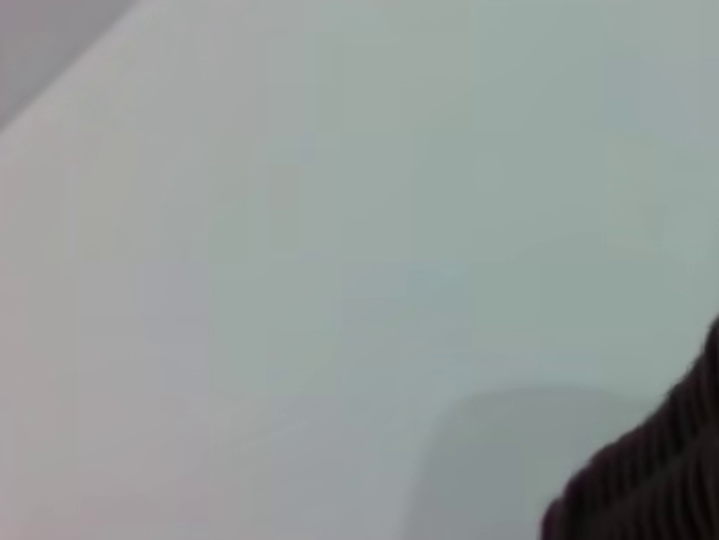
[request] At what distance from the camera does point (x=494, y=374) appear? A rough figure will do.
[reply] 13 inches
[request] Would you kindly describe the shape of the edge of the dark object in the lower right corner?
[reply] Slanted, with a ridged outline
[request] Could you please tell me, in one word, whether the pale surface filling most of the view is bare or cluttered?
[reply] Bare
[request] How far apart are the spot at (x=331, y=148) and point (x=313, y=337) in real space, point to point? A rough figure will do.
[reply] 3 inches
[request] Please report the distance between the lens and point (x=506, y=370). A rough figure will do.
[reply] 13 inches
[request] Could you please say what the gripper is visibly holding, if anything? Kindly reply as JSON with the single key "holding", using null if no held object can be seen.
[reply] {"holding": null}
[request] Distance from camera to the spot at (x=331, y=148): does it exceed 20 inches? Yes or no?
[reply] no
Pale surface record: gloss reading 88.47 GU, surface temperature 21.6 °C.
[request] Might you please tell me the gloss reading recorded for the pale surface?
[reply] 88.47 GU
